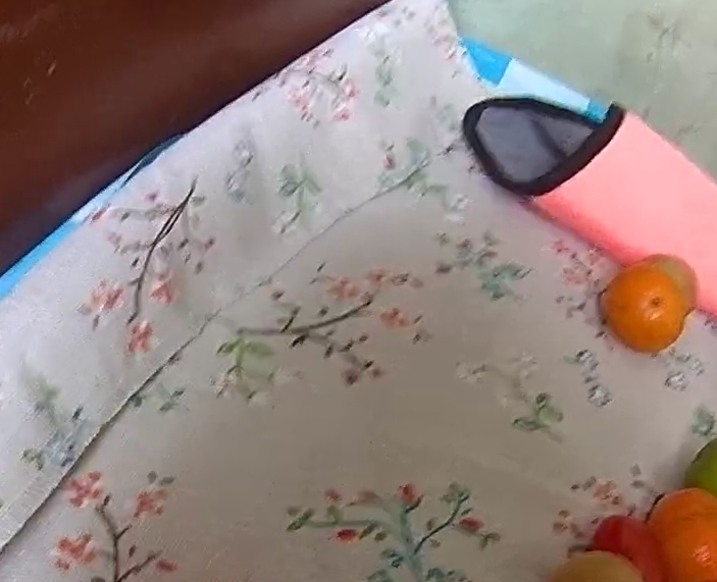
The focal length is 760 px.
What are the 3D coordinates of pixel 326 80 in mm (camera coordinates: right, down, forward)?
(-11, -87, 306)

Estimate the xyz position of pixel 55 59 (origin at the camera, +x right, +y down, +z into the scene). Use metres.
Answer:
(-0.079, -0.067, 0.191)

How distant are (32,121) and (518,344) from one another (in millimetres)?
176

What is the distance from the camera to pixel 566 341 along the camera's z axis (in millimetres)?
279

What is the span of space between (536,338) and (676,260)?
0.283ft

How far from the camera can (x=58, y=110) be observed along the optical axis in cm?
20.4

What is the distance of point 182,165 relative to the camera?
0.24m

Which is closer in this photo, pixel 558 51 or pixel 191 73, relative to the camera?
pixel 191 73

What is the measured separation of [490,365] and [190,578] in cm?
12.7

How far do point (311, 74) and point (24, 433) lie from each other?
0.19m

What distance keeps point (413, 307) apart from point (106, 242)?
0.363 feet

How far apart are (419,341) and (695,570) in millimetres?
117

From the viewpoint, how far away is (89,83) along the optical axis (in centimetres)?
21.0

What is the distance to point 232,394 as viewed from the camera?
0.22 metres

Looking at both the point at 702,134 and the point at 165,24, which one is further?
the point at 702,134

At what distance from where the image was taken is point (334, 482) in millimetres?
208

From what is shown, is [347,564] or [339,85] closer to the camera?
[347,564]

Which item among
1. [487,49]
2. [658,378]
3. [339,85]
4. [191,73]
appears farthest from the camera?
[487,49]

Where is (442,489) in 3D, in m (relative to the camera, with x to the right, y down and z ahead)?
(0.025, 0.057, 0.215)

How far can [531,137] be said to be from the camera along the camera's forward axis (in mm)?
380

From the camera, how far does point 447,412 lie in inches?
9.31

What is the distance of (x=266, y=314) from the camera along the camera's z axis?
251 mm

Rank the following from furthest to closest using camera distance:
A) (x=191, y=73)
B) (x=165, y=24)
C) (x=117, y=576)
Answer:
(x=191, y=73), (x=165, y=24), (x=117, y=576)
